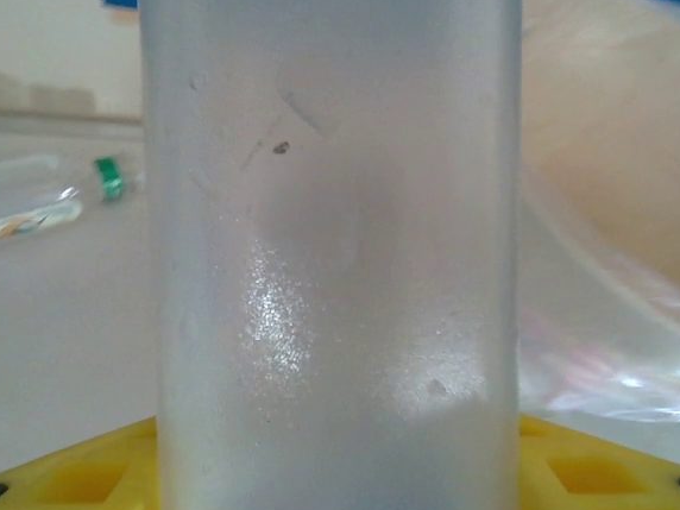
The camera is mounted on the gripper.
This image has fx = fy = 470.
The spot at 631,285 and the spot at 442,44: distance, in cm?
Around 16.7 centimetres.
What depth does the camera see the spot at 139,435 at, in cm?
Around 7.8 centimetres.
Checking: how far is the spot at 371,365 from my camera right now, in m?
Around 0.063 metres.
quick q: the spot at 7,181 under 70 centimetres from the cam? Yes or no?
Yes.
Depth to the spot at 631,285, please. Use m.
Around 0.189 metres.
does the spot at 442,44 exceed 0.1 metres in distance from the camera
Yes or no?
No.
